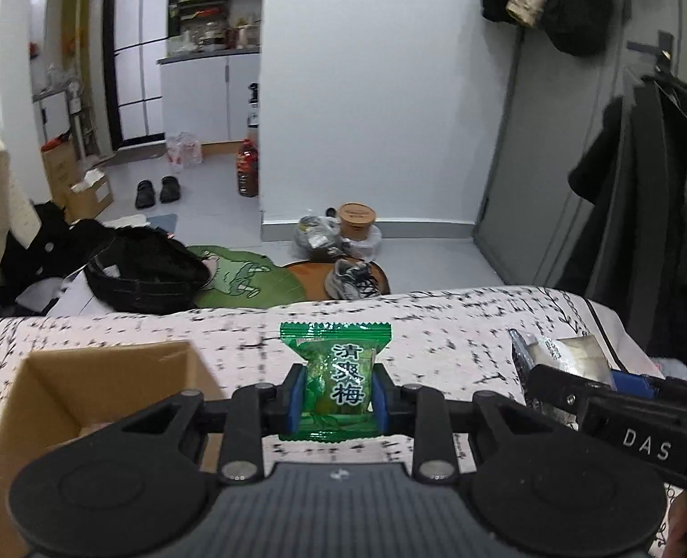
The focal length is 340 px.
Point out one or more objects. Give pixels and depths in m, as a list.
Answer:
- cardboard box (112, 388): 0.193 m
- green candy packet (338, 379): 0.137 m
- bed (433, 315): 0.342 m

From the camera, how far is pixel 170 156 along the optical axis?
1.98 m

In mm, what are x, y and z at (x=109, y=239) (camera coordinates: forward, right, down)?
(868, -733, -132)

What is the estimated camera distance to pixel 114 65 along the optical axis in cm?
189.3

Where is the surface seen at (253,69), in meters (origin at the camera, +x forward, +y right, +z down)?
(1.847, -0.579, -1.379)

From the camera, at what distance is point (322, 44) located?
907 mm

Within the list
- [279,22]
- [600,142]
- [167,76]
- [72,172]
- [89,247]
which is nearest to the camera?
[600,142]

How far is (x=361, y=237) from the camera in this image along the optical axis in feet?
3.92

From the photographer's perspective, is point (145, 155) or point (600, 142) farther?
point (145, 155)

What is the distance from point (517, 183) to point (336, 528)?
1.31 m

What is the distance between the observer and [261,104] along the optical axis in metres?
1.01

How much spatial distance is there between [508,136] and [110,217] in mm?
1880

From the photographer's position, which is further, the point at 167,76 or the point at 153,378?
the point at 167,76

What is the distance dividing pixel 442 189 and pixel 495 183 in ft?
0.76

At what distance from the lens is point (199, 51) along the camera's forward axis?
5.677 feet

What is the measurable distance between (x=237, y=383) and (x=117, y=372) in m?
0.11

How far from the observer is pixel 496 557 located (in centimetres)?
3.4

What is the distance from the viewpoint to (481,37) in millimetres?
909
